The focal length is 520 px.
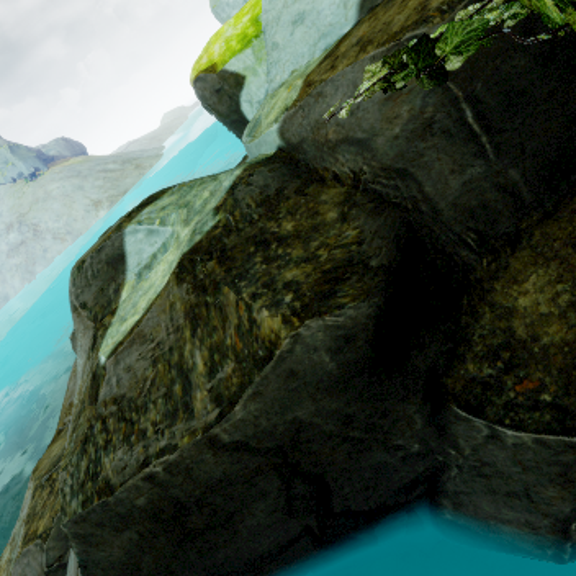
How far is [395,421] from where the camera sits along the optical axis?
110 inches

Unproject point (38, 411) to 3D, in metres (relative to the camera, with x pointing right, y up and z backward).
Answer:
(-13.55, -6.60, -29.07)

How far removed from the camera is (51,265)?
42.6 meters

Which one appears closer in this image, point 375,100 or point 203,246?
point 375,100

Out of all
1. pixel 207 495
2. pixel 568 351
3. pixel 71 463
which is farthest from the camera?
pixel 71 463

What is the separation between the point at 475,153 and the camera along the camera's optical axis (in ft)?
9.37

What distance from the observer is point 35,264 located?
43.0 m

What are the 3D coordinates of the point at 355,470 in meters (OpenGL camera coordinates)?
(0.37, -1.00, -3.00)

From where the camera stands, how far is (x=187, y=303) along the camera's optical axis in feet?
11.4

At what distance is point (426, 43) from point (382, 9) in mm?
1948

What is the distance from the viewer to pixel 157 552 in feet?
11.2

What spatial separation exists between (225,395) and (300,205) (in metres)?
1.39

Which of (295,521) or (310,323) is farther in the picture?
(295,521)

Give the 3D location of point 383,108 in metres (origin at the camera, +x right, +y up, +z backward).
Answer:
(0.58, 1.10, -3.11)

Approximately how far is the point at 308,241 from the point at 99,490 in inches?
76.3

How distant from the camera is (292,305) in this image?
9.17 feet

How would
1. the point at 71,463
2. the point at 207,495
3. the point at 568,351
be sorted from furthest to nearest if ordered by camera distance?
the point at 71,463
the point at 207,495
the point at 568,351

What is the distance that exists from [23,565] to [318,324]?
14.1 feet

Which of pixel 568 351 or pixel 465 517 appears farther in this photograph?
pixel 465 517

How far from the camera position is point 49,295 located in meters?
41.5

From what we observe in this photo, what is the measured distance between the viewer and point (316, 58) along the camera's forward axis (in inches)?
180

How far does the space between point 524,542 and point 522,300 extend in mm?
1173

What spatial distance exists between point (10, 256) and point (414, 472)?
4759 centimetres
